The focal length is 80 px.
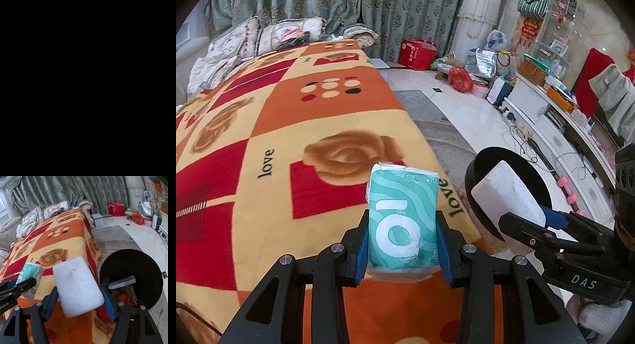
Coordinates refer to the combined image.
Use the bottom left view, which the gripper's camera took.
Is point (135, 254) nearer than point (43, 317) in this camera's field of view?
No

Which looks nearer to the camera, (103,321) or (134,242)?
(103,321)

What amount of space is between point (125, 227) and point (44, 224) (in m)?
1.283

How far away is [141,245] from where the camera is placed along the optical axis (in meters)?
0.852

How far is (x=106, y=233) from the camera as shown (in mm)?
1184

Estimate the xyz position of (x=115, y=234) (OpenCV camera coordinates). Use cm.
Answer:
(49.2, -40.4, 112.0)

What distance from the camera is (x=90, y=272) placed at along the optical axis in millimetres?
117

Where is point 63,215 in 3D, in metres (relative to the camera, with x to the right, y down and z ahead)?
(-0.213, -0.485, 0.755)

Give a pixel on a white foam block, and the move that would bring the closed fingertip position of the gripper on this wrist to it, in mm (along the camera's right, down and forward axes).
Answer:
(76, 287), offset (-2, -13, -23)

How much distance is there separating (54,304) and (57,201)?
2.005 metres

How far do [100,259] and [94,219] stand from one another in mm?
982

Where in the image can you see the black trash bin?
(136,266)

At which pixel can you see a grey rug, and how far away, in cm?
(110, 234), 114.7 cm

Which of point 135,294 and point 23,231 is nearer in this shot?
point 135,294

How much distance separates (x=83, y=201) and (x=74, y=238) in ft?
5.081

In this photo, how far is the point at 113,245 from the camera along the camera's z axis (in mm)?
960

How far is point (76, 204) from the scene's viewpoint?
56.10 inches

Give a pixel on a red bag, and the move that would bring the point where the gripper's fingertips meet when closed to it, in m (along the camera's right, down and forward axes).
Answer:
(116, 209), offset (0.780, -1.268, 1.379)

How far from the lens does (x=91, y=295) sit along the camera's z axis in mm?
93

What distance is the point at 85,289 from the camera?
9.9cm

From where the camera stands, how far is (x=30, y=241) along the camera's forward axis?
560mm
